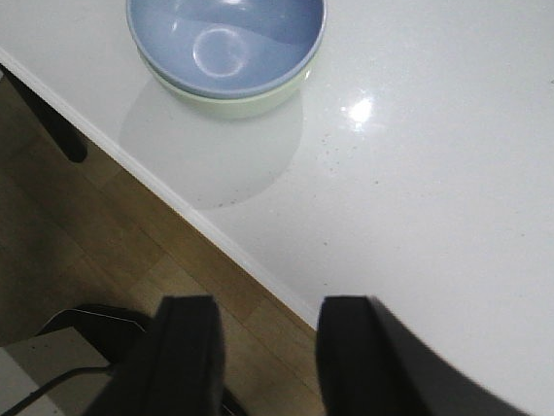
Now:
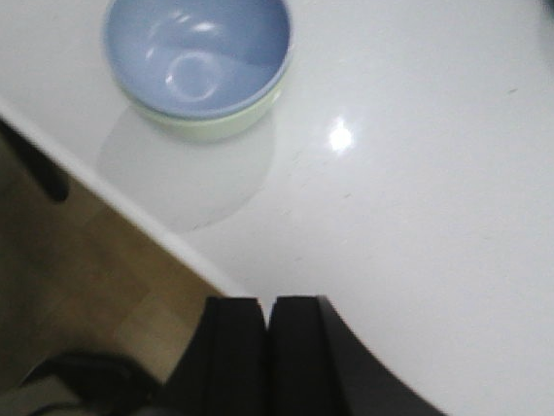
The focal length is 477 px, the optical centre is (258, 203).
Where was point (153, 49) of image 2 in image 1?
[178, 21]
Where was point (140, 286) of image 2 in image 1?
[156, 246]
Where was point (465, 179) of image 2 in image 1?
[496, 169]
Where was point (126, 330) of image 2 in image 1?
[142, 289]
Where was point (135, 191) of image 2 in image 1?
[159, 167]
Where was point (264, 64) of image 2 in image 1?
[295, 43]
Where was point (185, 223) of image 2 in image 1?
[208, 201]
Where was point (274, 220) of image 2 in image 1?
[298, 203]
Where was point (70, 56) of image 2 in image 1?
[95, 22]
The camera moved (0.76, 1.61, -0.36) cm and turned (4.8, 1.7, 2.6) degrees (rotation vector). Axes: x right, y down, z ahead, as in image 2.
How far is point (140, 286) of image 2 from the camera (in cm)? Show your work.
Match in image 1: (156, 246)
Lens distortion: small
With the camera's turn undone = (156, 246) rotated by (-4.8, -1.7, -2.6) degrees = (143, 292)
Shift in y = 292 - 286 = 6 px, too small to triangulate
Depth by eye: about 114.6 cm
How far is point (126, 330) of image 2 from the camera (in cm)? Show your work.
Match in image 1: (142, 289)
Lens distortion: small
With the camera's turn undone = (142, 289) rotated by (-4.8, -1.7, -2.6) degrees = (130, 338)
Shift in y = 338 - 330 = 8 px, too small to triangulate
Depth by eye: about 110.3 cm
